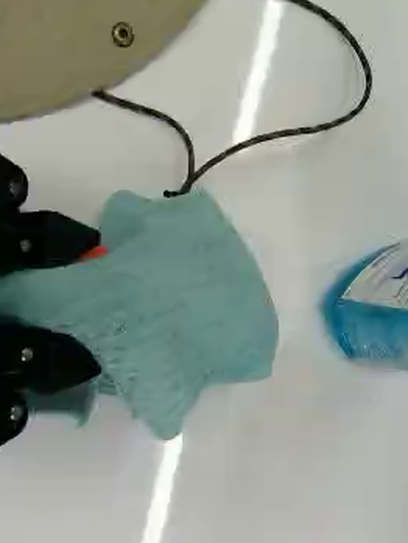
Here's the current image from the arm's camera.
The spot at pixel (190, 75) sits 24.2 cm from the camera.
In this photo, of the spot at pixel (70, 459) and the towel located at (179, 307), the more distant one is the spot at pixel (70, 459).
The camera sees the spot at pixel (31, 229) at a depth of 12.1 cm.
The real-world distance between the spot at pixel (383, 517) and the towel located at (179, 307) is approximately 28.5 cm.
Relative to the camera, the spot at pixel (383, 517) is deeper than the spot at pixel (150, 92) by 6.3 cm.
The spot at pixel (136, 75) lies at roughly 22.9 cm from the camera.
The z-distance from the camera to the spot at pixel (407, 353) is 21.9 cm.
